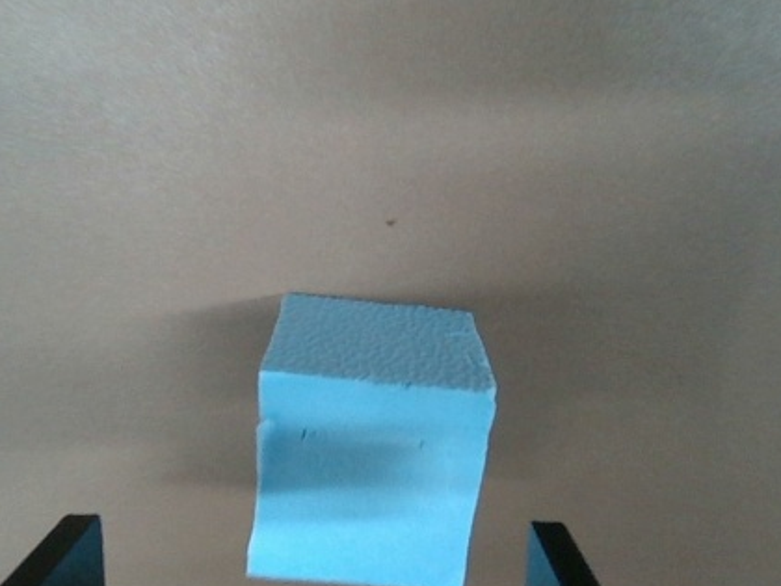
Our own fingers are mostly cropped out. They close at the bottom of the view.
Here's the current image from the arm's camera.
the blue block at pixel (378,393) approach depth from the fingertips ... 1.0 centimetres
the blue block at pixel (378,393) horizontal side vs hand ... right
